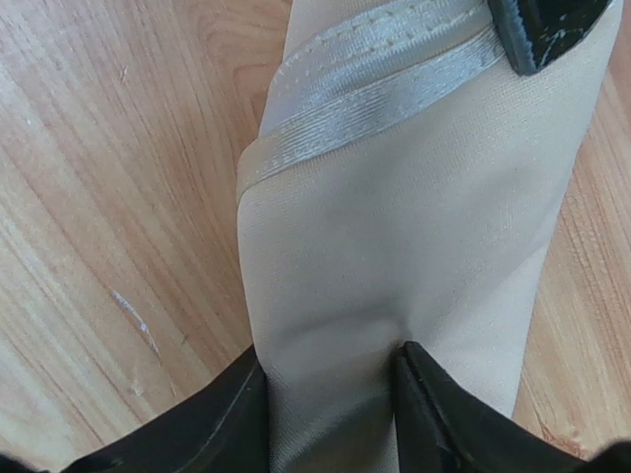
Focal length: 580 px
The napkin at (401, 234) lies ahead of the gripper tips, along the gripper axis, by 1.1 cm.
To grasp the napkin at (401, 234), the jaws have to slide right.
